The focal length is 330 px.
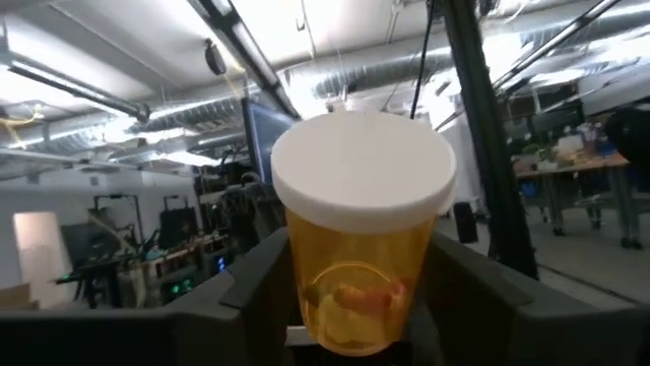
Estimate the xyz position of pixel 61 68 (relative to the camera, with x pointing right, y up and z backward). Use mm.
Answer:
(-2708, 1191, -3305)

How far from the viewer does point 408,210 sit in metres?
0.067

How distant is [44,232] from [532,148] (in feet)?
22.539

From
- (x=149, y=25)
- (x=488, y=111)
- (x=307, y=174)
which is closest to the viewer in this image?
(x=307, y=174)

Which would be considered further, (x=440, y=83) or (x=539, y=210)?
(x=539, y=210)

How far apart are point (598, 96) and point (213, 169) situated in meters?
5.998

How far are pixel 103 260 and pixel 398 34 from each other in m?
4.297

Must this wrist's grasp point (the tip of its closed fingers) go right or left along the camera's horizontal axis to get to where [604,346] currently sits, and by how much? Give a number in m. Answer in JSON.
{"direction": "right", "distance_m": 0.025}

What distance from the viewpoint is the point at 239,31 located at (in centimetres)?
167.2

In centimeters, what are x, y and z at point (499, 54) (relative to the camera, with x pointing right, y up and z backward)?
(220.2, 168.8, -418.8)

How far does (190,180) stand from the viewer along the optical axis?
17.555 ft

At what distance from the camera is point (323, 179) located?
0.072 meters

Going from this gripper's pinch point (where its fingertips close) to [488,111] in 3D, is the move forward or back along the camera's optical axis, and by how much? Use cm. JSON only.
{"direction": "forward", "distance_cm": 30.7}

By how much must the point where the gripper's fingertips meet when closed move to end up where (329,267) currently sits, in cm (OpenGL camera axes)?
(-1.0, -0.1, 2.9)

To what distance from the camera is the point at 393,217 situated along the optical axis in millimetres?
67

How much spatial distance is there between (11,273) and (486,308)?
5.653m

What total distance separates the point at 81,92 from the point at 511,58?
17.033ft

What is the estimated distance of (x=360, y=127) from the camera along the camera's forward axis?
0.288 feet

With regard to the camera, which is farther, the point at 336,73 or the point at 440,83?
the point at 440,83

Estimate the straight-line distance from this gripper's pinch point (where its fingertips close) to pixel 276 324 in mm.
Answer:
40

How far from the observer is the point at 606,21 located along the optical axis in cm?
406.5

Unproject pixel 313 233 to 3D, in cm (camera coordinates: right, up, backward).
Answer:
(-0.3, -1.1, -7.6)

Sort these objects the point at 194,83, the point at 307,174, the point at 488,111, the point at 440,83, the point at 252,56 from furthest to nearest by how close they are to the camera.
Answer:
1. the point at 440,83
2. the point at 194,83
3. the point at 252,56
4. the point at 488,111
5. the point at 307,174

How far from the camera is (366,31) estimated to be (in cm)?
358.8

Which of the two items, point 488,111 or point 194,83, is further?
point 194,83

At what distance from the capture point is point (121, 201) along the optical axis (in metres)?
4.497

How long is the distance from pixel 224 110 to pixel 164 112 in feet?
2.485
